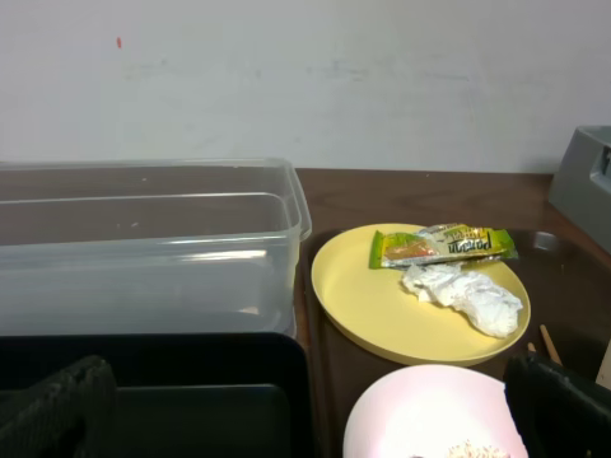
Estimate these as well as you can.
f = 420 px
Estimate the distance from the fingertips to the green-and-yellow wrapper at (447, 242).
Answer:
13.5 in.
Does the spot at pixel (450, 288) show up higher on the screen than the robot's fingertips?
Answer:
Yes.
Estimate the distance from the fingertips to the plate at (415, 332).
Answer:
10.1 in.
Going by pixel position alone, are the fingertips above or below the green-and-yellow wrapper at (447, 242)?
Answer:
Below.
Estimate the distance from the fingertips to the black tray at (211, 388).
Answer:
8.2 in.
